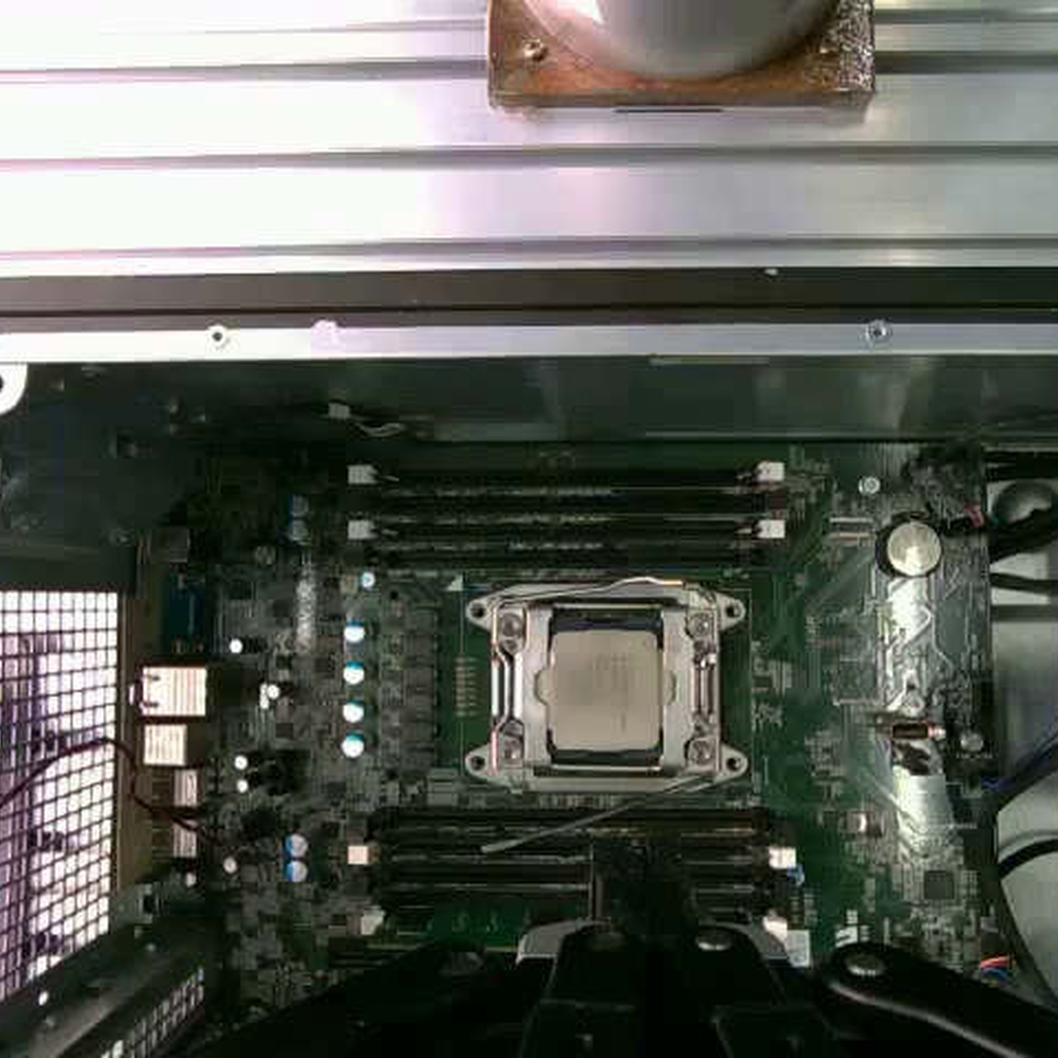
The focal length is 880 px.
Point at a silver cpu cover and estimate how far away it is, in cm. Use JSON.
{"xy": [510, 691], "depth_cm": 31.6}
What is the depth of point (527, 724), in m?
0.314
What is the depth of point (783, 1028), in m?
0.093
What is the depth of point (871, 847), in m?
0.306
